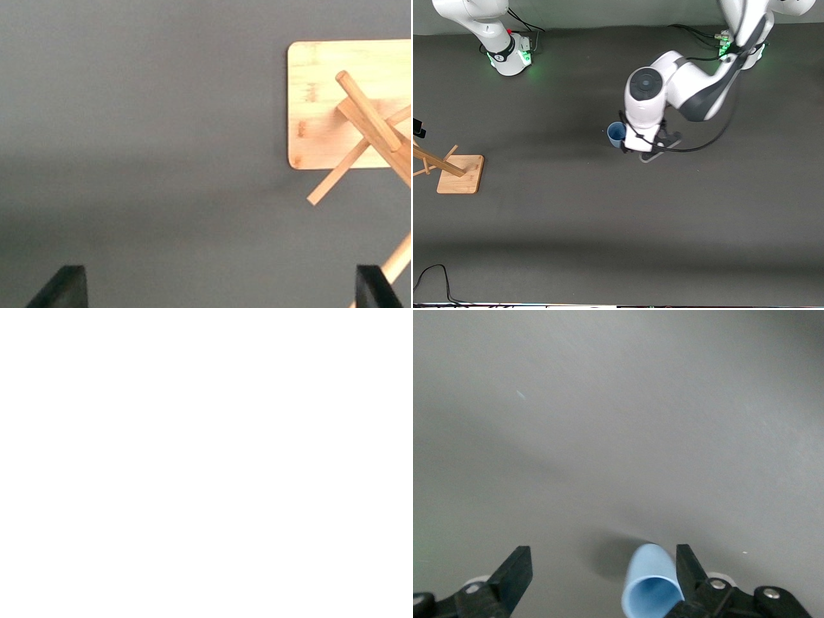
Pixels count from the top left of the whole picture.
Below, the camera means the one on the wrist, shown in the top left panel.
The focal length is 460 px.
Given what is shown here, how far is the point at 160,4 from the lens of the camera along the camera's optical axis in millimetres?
545

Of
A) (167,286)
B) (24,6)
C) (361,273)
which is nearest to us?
(361,273)

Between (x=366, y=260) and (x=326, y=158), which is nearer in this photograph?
(x=326, y=158)

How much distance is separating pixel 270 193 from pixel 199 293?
0.575ft

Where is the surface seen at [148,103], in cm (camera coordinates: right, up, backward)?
(-7.0, 6.4, -58.1)

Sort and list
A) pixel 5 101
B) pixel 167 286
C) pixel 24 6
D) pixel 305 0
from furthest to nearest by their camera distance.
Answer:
pixel 167 286, pixel 5 101, pixel 24 6, pixel 305 0

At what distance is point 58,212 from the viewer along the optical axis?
0.635 m

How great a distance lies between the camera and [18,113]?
60.1 centimetres

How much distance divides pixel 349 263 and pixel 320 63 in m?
0.276

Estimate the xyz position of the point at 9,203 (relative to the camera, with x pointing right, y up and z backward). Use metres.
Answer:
(-0.259, -0.064, -0.638)

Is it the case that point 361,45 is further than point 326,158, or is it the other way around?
point 326,158

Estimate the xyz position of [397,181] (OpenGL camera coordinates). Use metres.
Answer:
(0.249, -0.036, -0.580)

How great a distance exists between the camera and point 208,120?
58.0 centimetres

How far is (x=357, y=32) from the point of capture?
0.532m

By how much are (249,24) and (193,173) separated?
20.3cm

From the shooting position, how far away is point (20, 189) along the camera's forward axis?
631mm

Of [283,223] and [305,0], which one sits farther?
[283,223]

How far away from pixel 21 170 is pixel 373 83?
0.464 meters

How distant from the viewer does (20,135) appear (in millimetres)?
609

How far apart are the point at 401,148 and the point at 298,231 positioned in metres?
0.294

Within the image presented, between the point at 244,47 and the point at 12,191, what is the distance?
0.360m

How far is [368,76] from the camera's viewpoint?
53.7 centimetres

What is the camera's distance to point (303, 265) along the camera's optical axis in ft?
2.051
